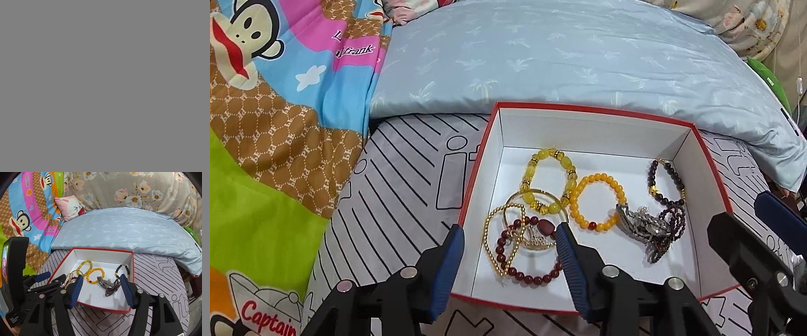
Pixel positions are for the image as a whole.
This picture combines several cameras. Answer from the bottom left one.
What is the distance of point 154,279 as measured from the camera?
214 millimetres

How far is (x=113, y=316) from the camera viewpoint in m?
0.160

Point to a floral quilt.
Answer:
(138,191)

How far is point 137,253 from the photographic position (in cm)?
31.4

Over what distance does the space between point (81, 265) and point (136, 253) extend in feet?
0.784

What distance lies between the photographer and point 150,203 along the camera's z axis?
2.181 ft

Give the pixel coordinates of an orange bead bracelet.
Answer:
[96, 275]

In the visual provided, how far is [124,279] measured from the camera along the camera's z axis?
102mm

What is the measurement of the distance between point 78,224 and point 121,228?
1.173ft

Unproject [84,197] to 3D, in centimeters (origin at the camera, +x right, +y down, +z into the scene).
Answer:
(-22.9, -79.3, 81.3)

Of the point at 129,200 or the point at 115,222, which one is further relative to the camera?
the point at 129,200

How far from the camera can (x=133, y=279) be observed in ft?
0.556

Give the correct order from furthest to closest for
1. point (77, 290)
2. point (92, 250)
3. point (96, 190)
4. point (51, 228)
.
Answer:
1. point (96, 190)
2. point (51, 228)
3. point (92, 250)
4. point (77, 290)

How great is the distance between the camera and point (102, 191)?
715 mm

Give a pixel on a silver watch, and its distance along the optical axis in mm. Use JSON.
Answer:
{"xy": [105, 283], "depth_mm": 221}

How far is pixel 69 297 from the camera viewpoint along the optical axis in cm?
6.8

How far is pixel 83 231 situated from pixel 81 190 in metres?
0.780

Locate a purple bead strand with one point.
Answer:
(112, 289)

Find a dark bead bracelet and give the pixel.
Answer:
[122,271]

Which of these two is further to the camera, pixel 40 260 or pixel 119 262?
pixel 40 260

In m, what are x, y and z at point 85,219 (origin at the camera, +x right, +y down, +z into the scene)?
(-0.143, -0.345, 0.662)

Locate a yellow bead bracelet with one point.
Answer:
[85,266]

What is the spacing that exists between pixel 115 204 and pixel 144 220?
1.621 ft
